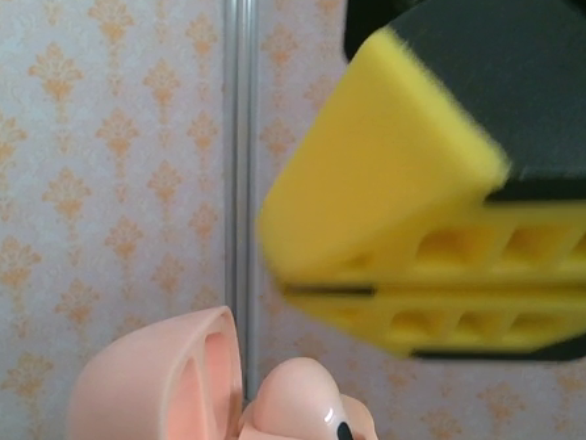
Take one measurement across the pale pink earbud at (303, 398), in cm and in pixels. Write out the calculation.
Physical size ≈ 1.3 cm
Edge pixels: (259, 389), (342, 407)
Size in pixels = √((342 - 259)² + (407 - 389)²) = 85 px
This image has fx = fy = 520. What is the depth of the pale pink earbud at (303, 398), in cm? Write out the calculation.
Distance from the camera = focal length × physical size / size in pixels = 520 × 1.3 / 85 = 8.0 cm
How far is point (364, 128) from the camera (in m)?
0.076
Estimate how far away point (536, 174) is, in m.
0.062
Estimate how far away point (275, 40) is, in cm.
70.0
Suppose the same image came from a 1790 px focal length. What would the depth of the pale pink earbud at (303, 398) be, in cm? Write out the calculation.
Distance from the camera = focal length × physical size / size in pixels = 1790 × 1.3 / 85 = 27.4 cm
